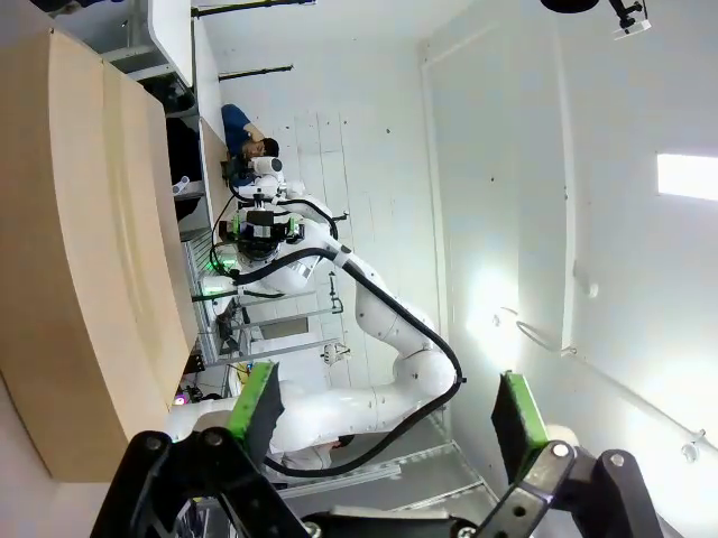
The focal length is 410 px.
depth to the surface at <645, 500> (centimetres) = 7.6
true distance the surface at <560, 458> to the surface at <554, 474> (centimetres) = 0.7
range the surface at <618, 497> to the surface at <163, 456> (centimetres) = 12.3
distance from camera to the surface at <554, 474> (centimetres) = 8.9
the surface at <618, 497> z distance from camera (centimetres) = 8.0
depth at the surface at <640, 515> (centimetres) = 7.2
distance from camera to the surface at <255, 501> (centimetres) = 8.4
